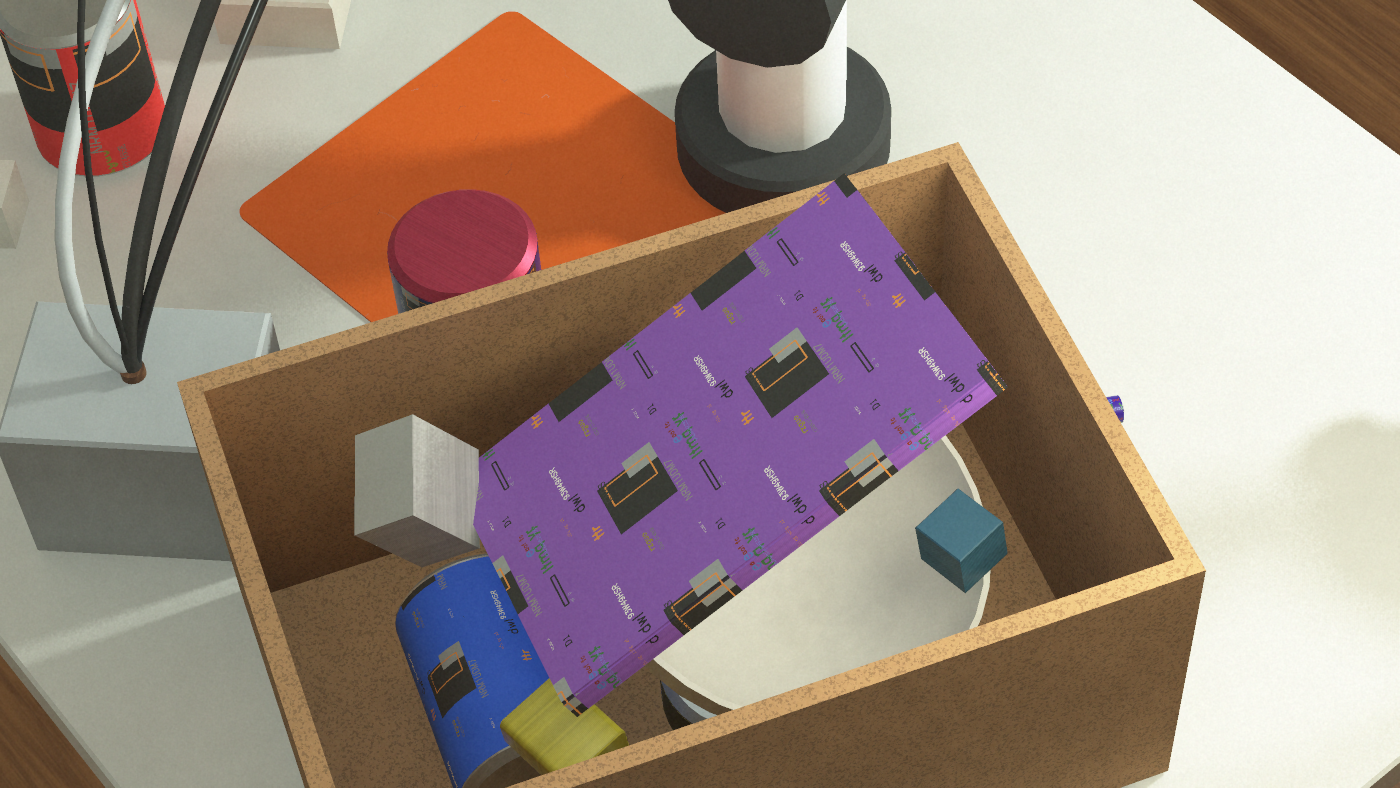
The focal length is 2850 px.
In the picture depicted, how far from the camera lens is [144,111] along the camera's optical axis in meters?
1.562

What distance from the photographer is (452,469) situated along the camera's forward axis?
49.76 inches

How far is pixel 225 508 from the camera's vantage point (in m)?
1.233

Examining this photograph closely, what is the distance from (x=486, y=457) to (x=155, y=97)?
0.400m

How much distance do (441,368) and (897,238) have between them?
9.00 inches

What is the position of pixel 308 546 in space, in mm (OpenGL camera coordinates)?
(-191, -74, -1387)

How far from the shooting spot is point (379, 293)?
152.2cm

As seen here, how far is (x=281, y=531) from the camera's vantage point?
137.0cm

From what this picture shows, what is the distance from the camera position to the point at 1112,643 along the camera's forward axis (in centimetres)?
121.5

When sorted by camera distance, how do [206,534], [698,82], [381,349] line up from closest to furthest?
[381,349] → [206,534] → [698,82]

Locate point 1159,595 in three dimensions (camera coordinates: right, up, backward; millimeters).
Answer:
(193, -85, -1197)

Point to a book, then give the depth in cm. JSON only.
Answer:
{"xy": [722, 441], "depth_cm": 121.4}

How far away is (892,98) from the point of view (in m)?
1.594

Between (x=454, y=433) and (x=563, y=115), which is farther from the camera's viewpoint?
(x=563, y=115)

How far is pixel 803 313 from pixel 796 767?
19.5 cm

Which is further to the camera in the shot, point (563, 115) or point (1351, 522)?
point (563, 115)

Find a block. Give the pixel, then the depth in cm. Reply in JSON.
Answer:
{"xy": [416, 491], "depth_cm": 123.6}

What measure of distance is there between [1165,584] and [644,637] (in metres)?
0.219

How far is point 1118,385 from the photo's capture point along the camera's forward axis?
1.468 meters
